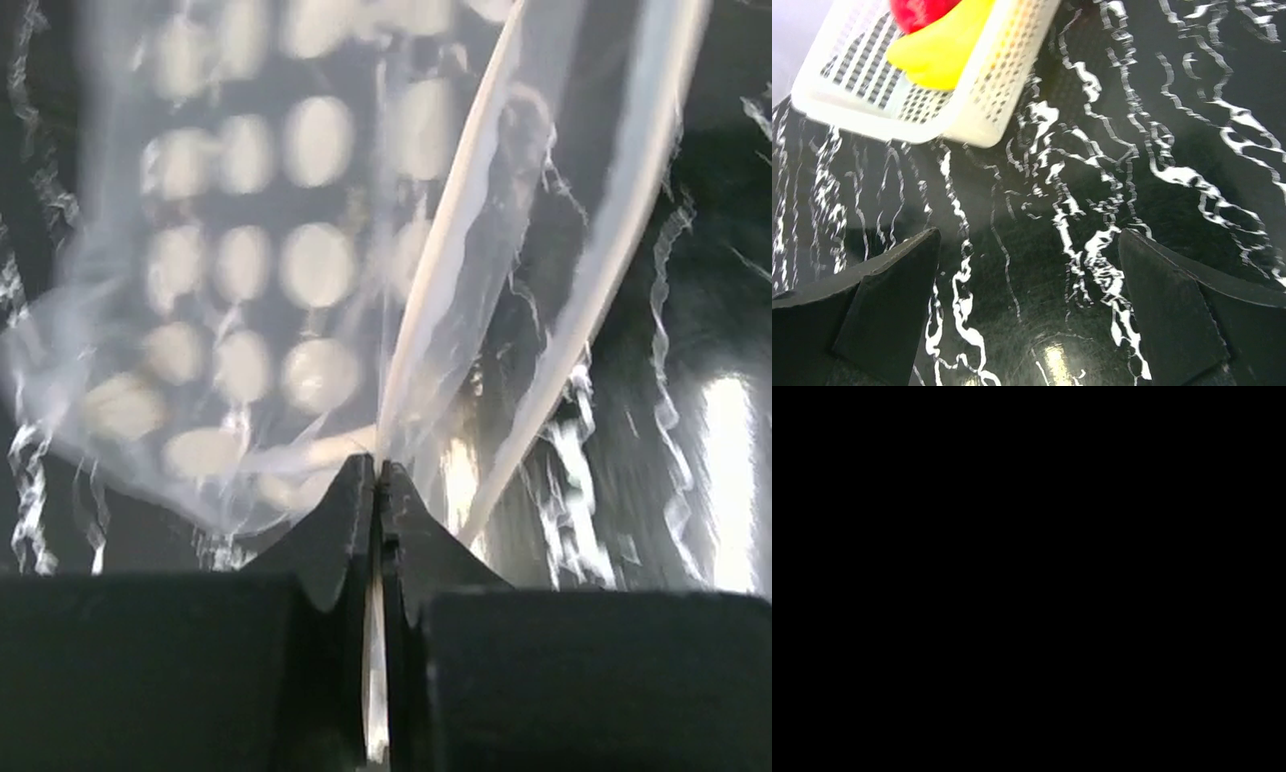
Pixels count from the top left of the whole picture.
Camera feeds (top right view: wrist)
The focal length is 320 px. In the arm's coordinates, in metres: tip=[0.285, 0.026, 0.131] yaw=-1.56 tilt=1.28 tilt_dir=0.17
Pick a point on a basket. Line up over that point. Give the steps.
Basket: at (989, 105)
Where the gripper would land: (1099, 269)
Error right in the picture ≈ -0.070 m
Error up in the picture ≈ 0.140 m
Picture right, in the arm's axes = (cos(yaw), sin(yaw)) = (cos(-1.56), sin(-1.56)) = (0.011, -1.000)
Picture up, in the arm's axes = (-sin(yaw), cos(yaw)) = (1.000, 0.011)
Move = error right × picture right + error up × picture up = -0.070 × (0.011, -1.000) + 0.140 × (1.000, 0.011) = (0.139, 0.072) m
New position = tip + move = (0.285, 0.026) + (0.139, 0.072) = (0.424, 0.098) m
Length of the move = √(0.139² + 0.072²) = 0.157 m
Lined up before the move (within 0.02 m)? 0.157 ≥ 0.02, so no
